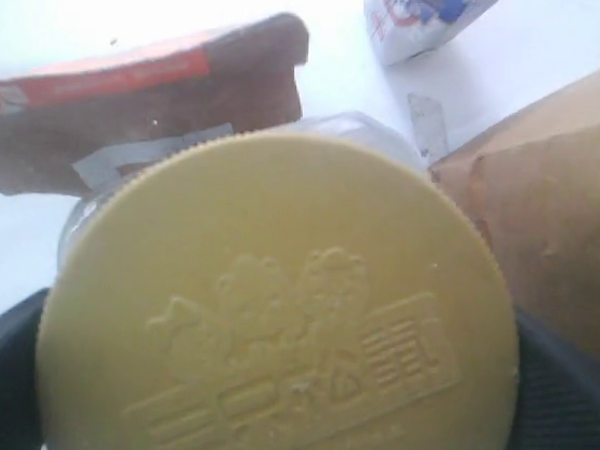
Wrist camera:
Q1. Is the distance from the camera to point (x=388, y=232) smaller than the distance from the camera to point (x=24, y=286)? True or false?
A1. true

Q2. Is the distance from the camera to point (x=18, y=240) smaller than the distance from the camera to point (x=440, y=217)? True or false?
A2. false

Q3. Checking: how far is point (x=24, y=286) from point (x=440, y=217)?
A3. 29.8 cm

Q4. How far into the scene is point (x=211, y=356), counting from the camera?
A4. 7.5 cm

